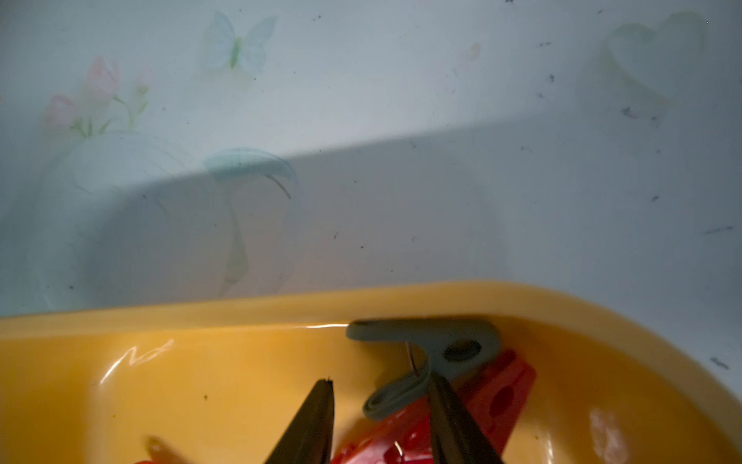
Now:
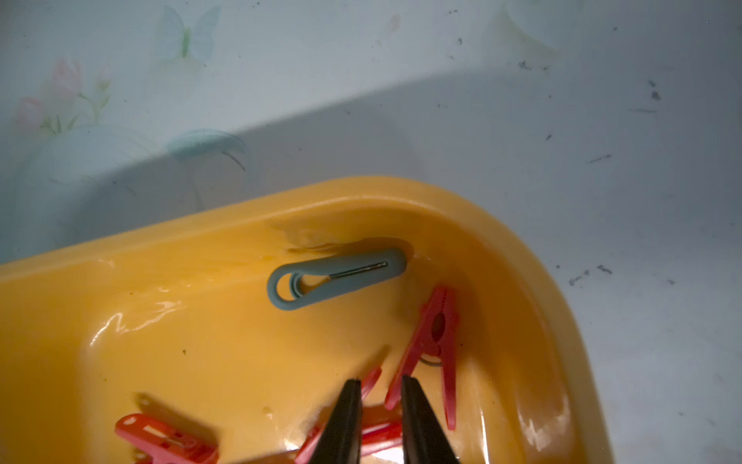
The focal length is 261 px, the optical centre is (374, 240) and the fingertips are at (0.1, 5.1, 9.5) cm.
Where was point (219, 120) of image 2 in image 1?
[265, 140]
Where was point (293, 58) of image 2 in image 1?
[355, 80]
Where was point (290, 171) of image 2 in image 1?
[342, 205]
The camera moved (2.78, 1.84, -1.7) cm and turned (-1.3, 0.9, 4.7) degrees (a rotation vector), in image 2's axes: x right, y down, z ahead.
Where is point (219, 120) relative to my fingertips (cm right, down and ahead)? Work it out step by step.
Same point in image 1: (265, 140)
Lens distortion: small
With the camera's turn undone = (265, 140) rotated by (1.3, -0.9, -4.7) degrees = (251, 142)
Disparity in x = 251 - 219 = 32 px
Pixels from centre = 251 - 374 = -123 px
Depth = (focal length × move right - pixels from centre × move ahead) / disparity = (261 × 2.78 - (-123) × (-1.7)) / 32 = (725.58 - 209.1) / 32 = 516.48 / 32 = 16.1 cm
Right of the camera ≈ -9.5 cm
Down from the camera ≈ -7.0 cm
From the fingertips = (right, down, depth) - fingertips = (-9.5, -7.0, 16.1) - (0.1, 5.1, 9.5) = (-9.6, -12.1, 6.6) cm
Is that point where the fingertips would close? no
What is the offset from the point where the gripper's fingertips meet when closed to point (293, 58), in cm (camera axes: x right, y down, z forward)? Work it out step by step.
Same point in image 1: (355, 80)
Lens distortion: small
With the camera's turn undone = (355, 80) rotated by (1.3, -0.9, -4.7) degrees = (337, 74)
Disparity in x = 337 - 293 = 44 px
Pixels from centre = 337 - 374 = -37 px
Depth = (focal length × move right - pixels from centre × move ahead) / disparity = (261 × 2.78 - (-37) × (-1.7)) / 44 = (725.58 - 62.9) / 44 = 662.68 / 44 = 15.1 cm
Right of the camera ≈ -4.7 cm
Down from the camera ≈ -9.9 cm
From the fingertips = (right, down, depth) - fingertips = (-4.7, -9.9, 15.1) - (0.1, 5.1, 9.5) = (-4.8, -15.0, 5.6) cm
Is that point where the fingertips would close? no
